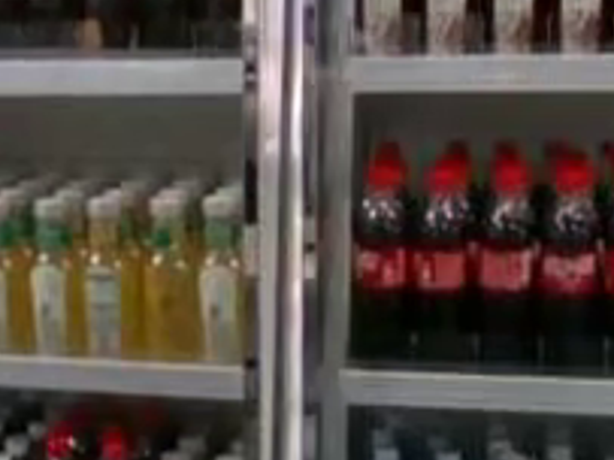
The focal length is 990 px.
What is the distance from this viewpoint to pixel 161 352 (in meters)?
1.189

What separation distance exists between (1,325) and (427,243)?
1.739 feet

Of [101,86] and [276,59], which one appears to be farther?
[101,86]

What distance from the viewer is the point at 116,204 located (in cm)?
119.3

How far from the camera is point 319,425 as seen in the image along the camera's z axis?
3.645ft

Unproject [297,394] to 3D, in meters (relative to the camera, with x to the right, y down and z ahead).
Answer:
(-0.011, 0.177, 1.056)

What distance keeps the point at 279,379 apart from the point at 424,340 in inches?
7.54

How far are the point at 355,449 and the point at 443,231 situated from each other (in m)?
0.329

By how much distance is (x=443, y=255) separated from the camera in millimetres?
1122

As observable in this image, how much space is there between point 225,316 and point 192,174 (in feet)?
1.172

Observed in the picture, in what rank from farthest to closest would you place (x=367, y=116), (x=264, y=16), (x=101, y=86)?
(x=367, y=116), (x=101, y=86), (x=264, y=16)

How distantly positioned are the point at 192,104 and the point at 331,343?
472 mm

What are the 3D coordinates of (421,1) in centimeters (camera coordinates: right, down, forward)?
(13.1, -26.1, 115.0)

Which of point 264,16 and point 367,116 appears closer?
point 264,16

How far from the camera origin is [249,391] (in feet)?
3.530

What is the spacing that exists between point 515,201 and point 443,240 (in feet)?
0.300

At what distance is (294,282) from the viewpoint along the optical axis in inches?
40.71

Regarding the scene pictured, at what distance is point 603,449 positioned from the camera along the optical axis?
1.273m

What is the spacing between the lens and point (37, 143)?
149.4 centimetres

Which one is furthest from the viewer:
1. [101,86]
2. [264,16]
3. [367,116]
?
[367,116]

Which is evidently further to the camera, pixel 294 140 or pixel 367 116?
pixel 367 116

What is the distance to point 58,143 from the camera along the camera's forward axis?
1488 millimetres

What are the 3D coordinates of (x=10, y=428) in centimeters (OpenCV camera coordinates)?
(-41.7, 27.8, 137.0)
